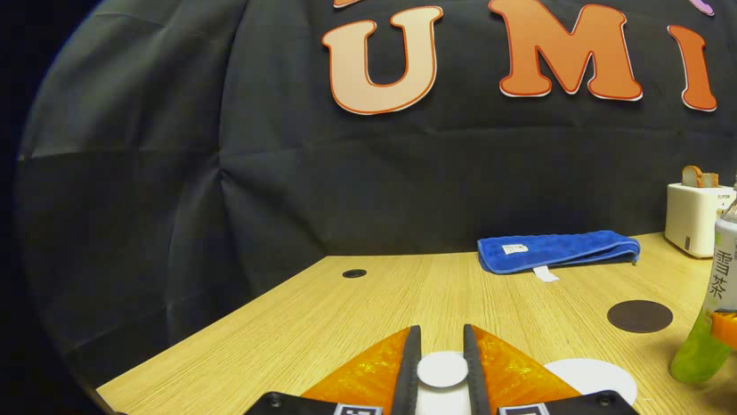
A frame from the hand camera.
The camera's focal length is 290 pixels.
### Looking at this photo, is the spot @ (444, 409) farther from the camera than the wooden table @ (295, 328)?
no

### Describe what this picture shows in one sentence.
A gripper with orange fingers is over a light wooden table with a folded blue towel, a green bottle, a white toaster and round discs, in front of a black cloth with large orange letters.

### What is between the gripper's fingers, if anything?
A white object with a round top is between the fingers.

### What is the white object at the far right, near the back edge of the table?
A toaster with bread in it

